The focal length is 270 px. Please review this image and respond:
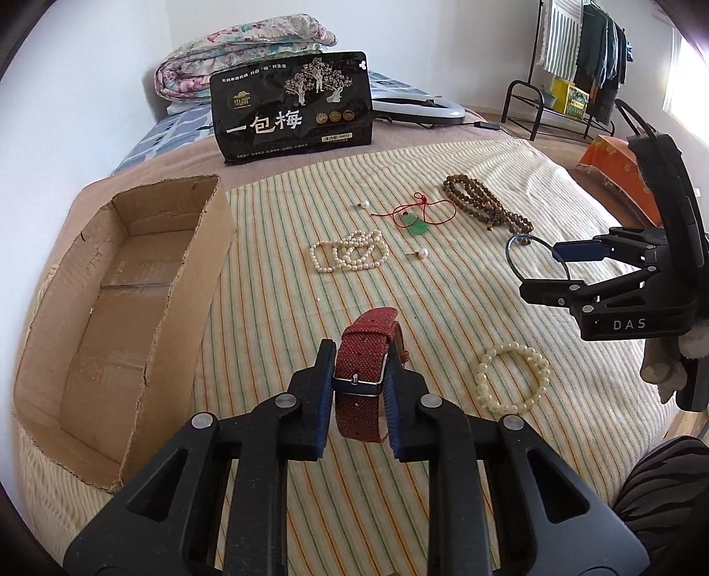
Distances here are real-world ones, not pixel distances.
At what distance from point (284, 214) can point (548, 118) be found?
2.585 meters

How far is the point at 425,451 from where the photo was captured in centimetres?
6.3

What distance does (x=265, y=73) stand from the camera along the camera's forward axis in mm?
293

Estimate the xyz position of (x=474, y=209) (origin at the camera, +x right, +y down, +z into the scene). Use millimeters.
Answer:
(134, -79, 280)

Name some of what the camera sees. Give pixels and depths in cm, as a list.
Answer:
- red watch (366,355): 10.4 cm

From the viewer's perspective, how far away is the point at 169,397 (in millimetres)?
118

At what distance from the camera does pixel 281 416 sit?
0.228ft

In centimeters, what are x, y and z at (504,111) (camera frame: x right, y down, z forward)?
(109.4, -123.8, 151.6)

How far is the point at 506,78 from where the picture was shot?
1.469m

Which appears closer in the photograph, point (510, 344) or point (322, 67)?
point (510, 344)

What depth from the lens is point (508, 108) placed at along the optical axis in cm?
161.3

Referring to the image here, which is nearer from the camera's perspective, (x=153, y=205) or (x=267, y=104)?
(x=153, y=205)

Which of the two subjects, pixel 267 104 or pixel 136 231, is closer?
pixel 136 231

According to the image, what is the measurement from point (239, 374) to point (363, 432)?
4.12 inches

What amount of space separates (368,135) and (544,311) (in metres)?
0.342

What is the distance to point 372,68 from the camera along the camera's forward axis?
1.301 metres

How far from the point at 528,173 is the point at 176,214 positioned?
48.6 centimetres

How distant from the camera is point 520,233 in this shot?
0.823 ft
